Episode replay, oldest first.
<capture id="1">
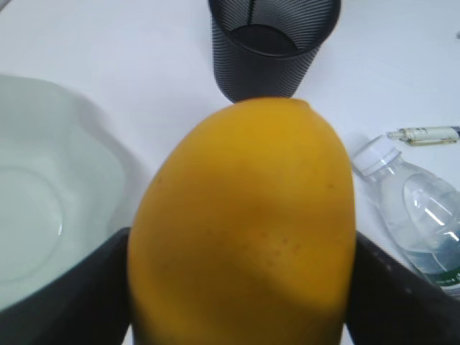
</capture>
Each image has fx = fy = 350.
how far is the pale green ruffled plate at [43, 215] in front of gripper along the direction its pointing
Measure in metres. Approx. 0.141 m
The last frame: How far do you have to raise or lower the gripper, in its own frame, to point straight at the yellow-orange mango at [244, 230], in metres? Up 0.030 m
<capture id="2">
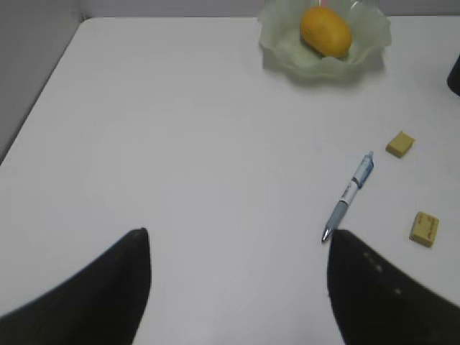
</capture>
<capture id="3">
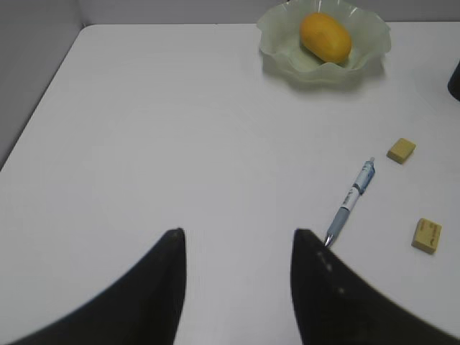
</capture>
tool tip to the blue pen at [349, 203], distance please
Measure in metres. Approx. 0.317 m
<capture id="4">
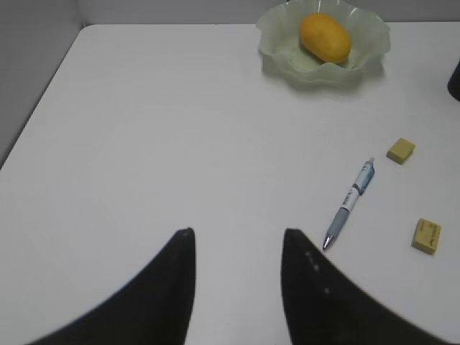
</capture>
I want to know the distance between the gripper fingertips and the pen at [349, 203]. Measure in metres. Approx. 0.317 m
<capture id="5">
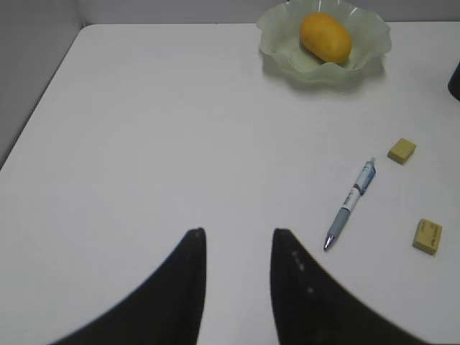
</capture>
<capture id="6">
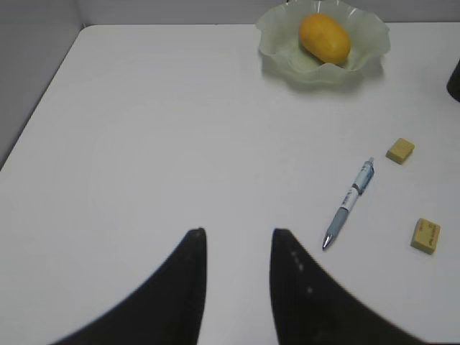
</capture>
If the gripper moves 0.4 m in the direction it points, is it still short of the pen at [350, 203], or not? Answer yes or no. No
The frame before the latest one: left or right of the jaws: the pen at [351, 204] Right
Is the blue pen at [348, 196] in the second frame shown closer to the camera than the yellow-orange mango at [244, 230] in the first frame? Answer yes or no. No
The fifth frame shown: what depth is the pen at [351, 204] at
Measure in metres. Approx. 0.405 m
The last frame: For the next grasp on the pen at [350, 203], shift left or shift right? Right
